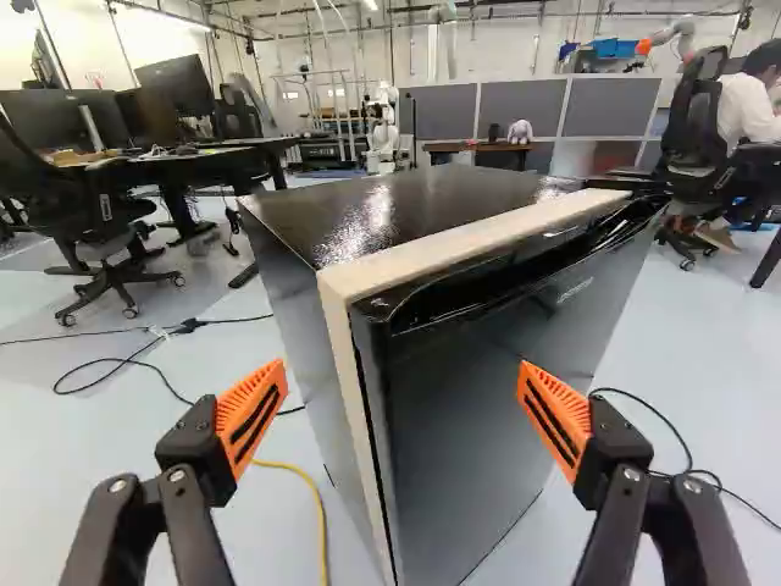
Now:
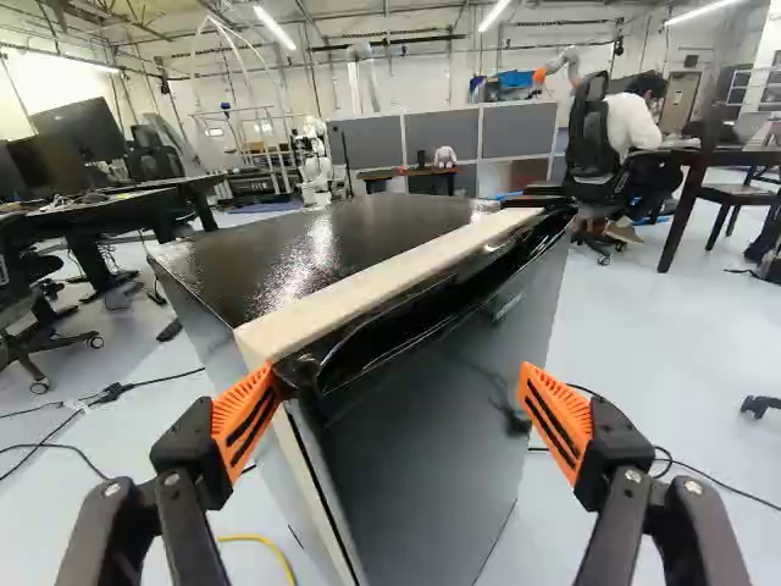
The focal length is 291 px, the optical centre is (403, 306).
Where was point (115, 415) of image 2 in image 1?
[190, 345]
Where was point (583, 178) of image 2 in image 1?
[679, 168]
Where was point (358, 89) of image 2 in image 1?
[436, 54]
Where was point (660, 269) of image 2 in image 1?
[753, 284]
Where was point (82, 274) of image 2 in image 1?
[170, 219]
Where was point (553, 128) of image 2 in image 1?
[651, 108]
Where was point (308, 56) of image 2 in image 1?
[388, 18]
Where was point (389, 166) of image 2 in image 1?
[458, 139]
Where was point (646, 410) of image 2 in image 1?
[702, 432]
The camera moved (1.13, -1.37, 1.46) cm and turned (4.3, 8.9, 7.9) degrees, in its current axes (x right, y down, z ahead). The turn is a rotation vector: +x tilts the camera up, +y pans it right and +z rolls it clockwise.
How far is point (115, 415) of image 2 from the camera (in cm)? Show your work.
Same point in image 1: (190, 345)
Lens distortion: too large to triangulate
Estimated depth ~ 116.1 cm
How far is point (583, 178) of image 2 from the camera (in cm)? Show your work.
Same point in image 1: (679, 168)
Lens distortion: small
Corrected for the turn = (679, 168) rotated by (-4.3, -8.9, -7.9) degrees = (581, 179)
Shift in x = 581 - 583 = -2 px, too small to triangulate
Estimated depth ~ 216.4 cm
